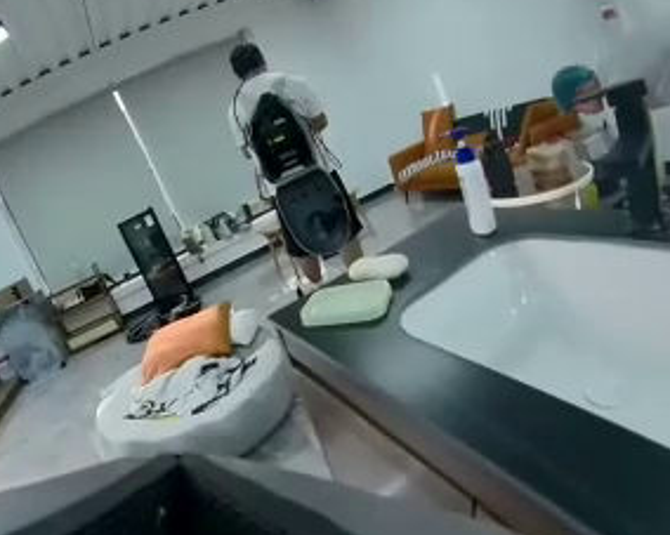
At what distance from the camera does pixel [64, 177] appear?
Maybe 2.89 m.
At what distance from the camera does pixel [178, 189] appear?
Maybe 3.62 m.
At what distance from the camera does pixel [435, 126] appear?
Maybe 3.61 m.
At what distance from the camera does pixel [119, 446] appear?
Maybe 1.07 m.
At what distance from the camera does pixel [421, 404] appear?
Maybe 0.32 m.
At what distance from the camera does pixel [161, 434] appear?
Maybe 1.11 m.
